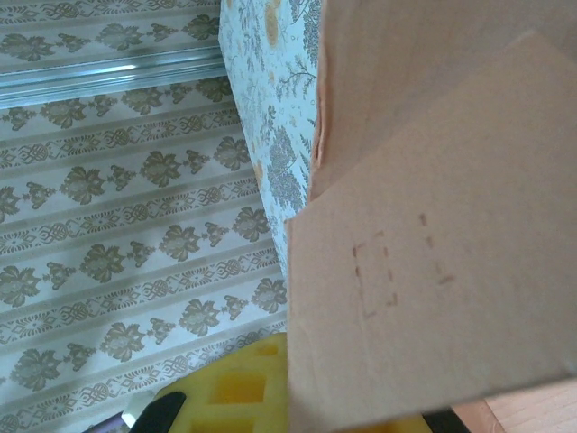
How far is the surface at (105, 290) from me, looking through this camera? about 24 in
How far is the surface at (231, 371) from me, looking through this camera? about 3 in
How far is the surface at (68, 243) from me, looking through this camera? about 24 in
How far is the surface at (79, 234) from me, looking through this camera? about 24 in
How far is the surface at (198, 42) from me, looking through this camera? about 25 in
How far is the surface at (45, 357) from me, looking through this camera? about 23 in
